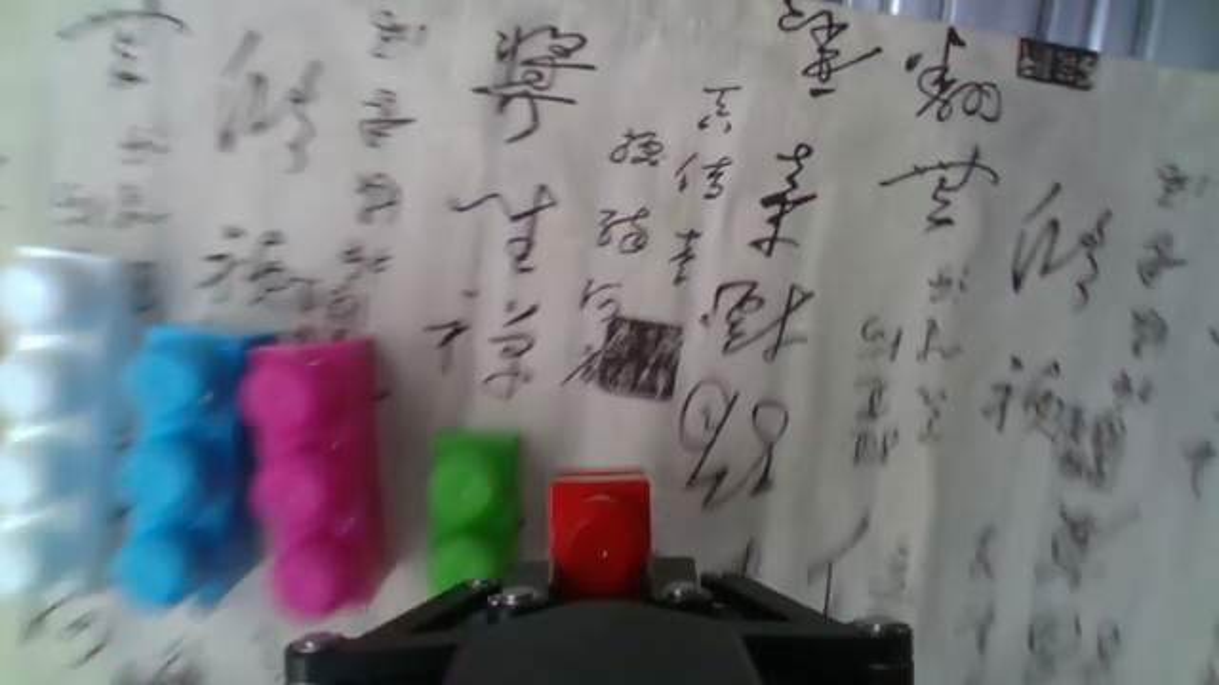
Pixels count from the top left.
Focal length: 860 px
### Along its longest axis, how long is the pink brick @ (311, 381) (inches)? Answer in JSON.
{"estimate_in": 3.5}

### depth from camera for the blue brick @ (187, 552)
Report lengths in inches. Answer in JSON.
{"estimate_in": 11.1}

